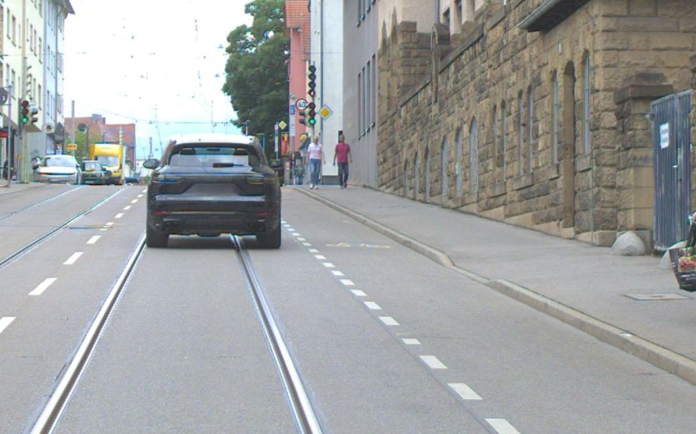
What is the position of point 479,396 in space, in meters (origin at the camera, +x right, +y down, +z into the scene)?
(0.82, 1.12, 14.86)

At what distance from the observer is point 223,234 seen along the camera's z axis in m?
34.2

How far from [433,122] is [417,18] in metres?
5.49

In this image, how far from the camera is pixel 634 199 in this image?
109 feet

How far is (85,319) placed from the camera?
20.3m

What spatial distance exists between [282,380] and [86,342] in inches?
122

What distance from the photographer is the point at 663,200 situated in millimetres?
30617

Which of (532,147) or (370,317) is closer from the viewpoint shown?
(370,317)

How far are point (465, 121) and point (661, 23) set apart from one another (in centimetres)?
2023

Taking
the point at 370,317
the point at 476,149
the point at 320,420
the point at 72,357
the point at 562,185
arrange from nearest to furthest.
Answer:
the point at 320,420, the point at 72,357, the point at 370,317, the point at 562,185, the point at 476,149

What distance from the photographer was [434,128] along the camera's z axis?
6049 centimetres

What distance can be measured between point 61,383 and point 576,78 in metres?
23.3

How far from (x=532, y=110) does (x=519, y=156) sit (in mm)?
1876

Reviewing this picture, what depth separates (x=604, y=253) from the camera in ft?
102

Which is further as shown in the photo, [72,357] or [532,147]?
[532,147]

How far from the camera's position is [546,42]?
40.4 m

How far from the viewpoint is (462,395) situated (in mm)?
14758

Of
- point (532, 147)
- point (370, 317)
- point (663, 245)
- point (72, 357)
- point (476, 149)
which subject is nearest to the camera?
point (72, 357)

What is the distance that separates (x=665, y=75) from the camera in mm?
30701

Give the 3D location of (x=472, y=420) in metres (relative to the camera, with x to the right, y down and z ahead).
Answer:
(0.71, 1.16, 13.61)

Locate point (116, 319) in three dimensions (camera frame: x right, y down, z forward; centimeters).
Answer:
(-201, 89, 2047)

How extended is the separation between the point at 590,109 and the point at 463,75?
1784cm
